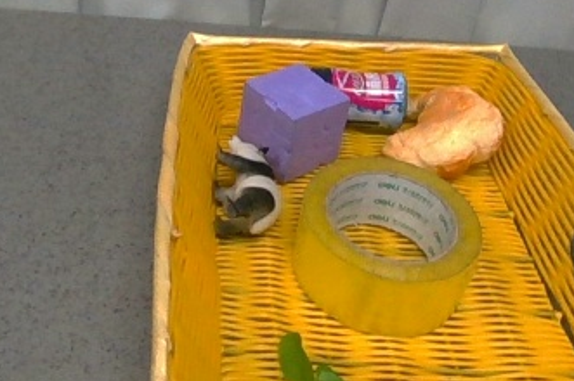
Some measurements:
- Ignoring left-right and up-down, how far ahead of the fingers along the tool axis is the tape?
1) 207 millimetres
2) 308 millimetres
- 1)
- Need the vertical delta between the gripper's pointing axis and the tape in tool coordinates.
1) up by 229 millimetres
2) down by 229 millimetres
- 2)
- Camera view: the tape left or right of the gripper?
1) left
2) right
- 2)
